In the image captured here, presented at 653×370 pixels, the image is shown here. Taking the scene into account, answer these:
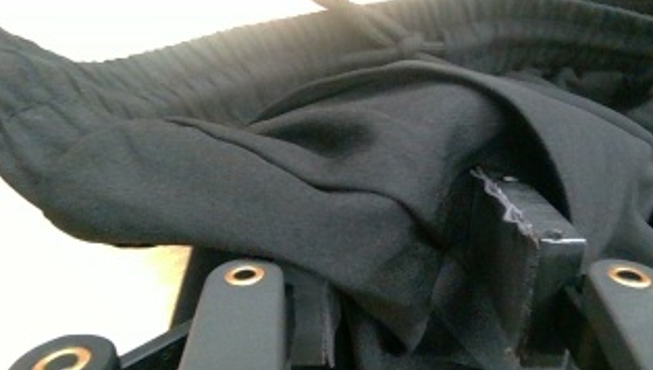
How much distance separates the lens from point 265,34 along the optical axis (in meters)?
0.17

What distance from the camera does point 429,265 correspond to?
0.373 ft

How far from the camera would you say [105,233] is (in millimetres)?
101

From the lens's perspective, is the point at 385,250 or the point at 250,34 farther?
the point at 250,34

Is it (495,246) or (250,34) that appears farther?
(250,34)

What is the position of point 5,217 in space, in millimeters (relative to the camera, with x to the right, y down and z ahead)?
(-116, 12, 172)

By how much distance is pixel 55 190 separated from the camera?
0.334 feet

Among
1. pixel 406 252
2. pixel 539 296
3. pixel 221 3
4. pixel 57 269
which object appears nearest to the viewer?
pixel 539 296

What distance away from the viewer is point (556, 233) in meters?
0.08

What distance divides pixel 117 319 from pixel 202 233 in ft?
0.32

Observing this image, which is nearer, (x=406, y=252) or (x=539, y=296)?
(x=539, y=296)

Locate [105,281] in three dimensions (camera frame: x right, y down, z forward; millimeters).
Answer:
(-82, 36, 173)

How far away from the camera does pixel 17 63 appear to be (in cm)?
12.1

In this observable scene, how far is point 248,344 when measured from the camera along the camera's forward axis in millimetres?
61

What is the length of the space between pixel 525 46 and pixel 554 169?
99 mm

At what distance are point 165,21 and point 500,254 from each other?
7.68 inches

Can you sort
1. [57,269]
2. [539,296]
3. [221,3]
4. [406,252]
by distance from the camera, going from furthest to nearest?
[221,3], [57,269], [406,252], [539,296]

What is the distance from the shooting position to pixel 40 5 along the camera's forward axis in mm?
208

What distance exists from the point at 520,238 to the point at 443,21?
12.3 centimetres

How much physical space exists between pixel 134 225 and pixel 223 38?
98 millimetres

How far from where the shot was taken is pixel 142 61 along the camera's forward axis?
163 mm

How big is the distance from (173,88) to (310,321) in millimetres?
112

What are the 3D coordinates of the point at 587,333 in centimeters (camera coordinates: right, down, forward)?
(4.2, 2.4, 6.9)
